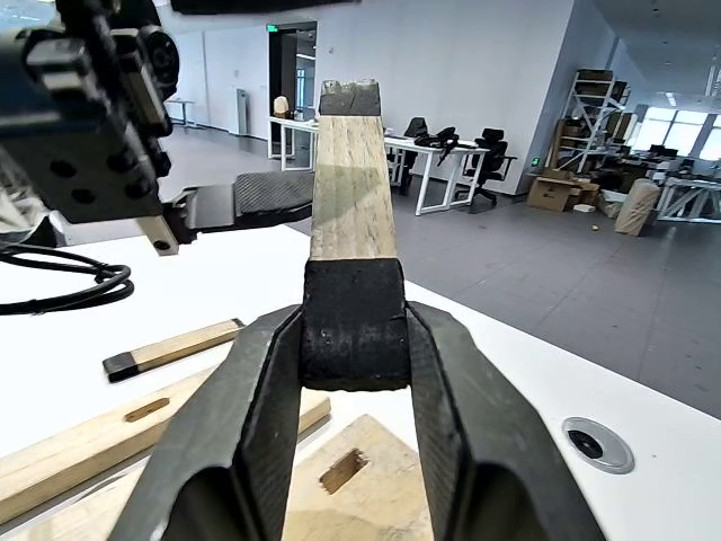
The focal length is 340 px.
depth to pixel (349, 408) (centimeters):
31.2
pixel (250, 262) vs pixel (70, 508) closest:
pixel (70, 508)
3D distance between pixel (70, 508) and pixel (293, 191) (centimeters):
22.3
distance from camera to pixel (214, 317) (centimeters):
41.7
